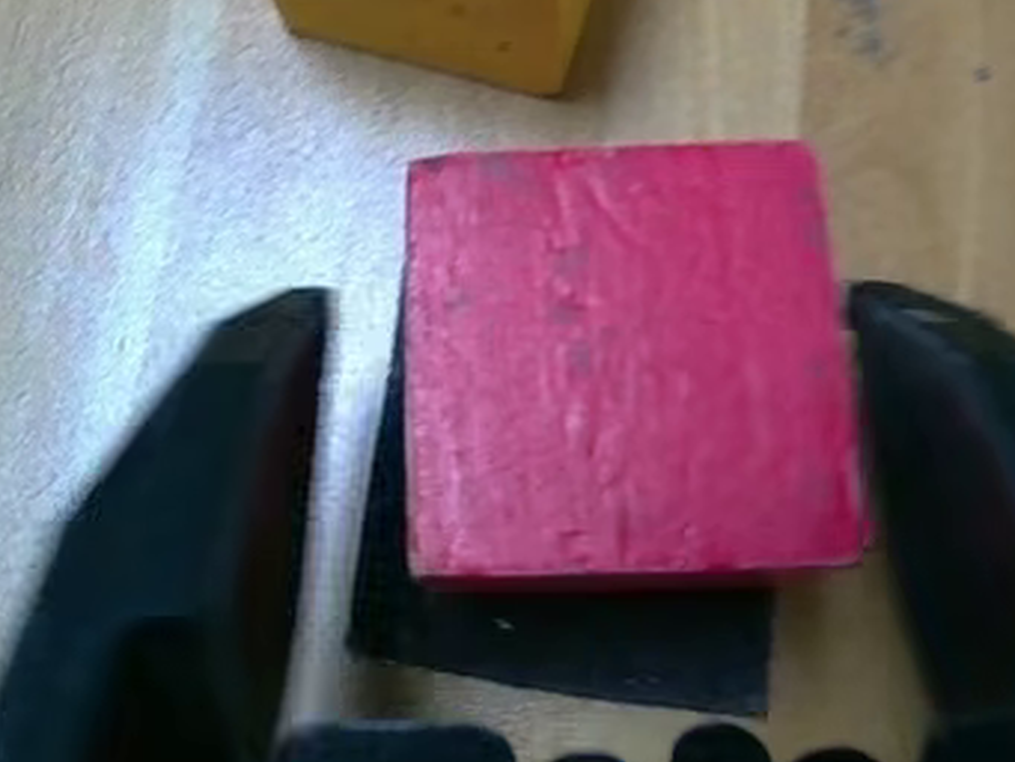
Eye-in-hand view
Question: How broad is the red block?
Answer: Roughly 1.6 inches.

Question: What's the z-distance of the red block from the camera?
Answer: Roughly 4.1 inches.

